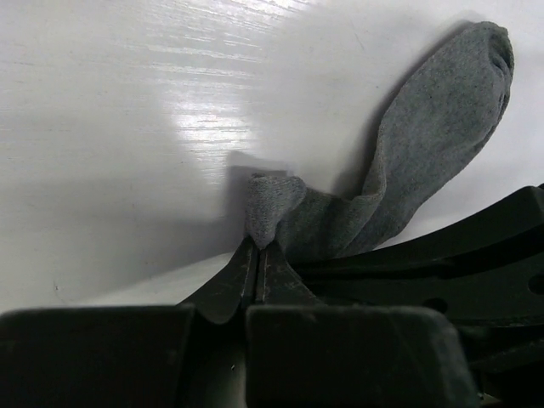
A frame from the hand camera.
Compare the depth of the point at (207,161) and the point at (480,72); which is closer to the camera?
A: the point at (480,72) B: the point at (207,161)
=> B
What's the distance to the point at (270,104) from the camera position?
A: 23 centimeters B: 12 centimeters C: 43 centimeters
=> B
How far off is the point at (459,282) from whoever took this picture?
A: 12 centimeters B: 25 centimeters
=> A
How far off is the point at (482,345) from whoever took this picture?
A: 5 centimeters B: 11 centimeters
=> B
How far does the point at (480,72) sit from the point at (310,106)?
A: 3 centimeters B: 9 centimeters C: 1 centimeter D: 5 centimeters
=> B
